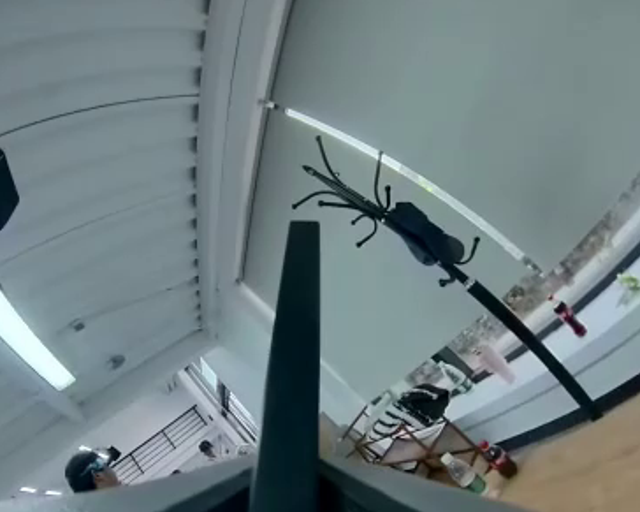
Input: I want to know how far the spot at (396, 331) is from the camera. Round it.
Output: 170cm
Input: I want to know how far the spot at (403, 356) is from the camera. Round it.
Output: 171cm
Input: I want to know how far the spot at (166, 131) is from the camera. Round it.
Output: 162cm
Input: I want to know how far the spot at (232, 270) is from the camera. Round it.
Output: 249cm
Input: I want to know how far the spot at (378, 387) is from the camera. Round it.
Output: 193cm
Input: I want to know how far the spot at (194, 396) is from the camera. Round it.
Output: 556cm
